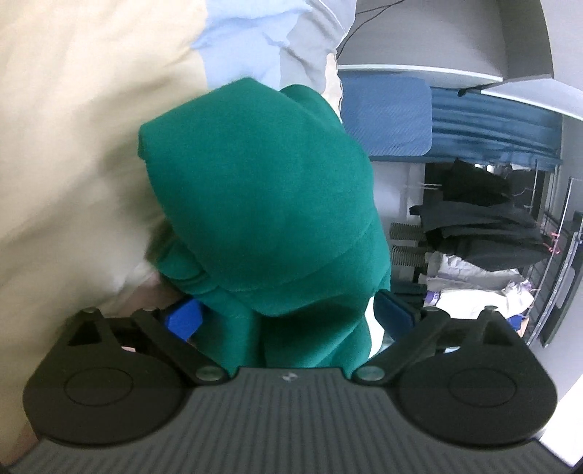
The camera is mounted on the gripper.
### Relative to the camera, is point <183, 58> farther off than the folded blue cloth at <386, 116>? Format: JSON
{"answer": false}

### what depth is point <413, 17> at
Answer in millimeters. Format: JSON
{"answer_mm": 813}

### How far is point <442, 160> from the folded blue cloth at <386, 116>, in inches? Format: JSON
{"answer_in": 43.4}

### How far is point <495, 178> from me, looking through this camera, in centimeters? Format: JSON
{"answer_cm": 142.7}

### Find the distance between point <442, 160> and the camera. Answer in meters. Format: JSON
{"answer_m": 1.880}

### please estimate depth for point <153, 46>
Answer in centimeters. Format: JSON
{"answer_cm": 11.4}

